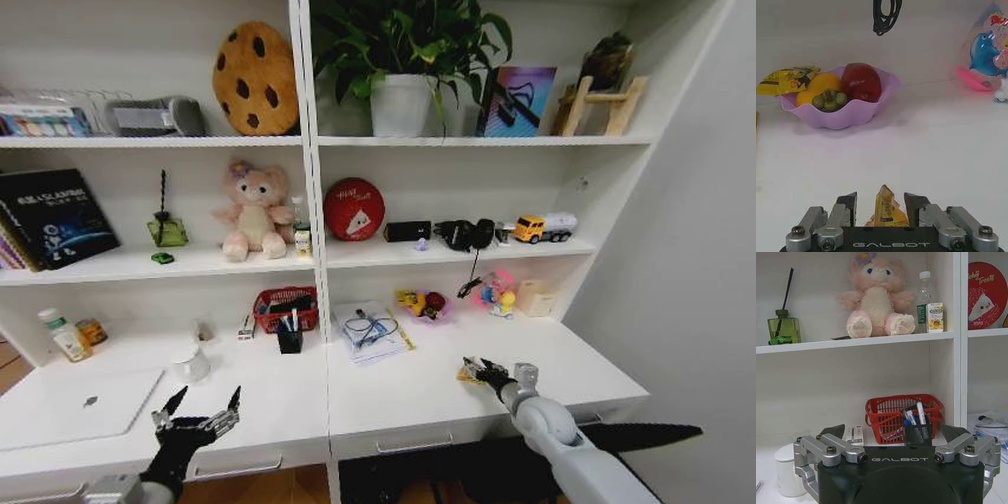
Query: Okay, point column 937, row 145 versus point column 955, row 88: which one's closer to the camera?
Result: point column 937, row 145
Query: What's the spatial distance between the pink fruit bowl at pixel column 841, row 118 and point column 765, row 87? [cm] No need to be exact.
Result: 16 cm
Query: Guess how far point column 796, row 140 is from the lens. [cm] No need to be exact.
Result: 43 cm
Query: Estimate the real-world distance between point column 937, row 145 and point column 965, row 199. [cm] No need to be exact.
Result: 11 cm
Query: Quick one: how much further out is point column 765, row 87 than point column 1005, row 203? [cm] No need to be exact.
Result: 18 cm
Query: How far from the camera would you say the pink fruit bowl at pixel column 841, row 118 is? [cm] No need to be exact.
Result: 43 cm
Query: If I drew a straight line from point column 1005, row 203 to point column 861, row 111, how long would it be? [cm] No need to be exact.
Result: 24 cm
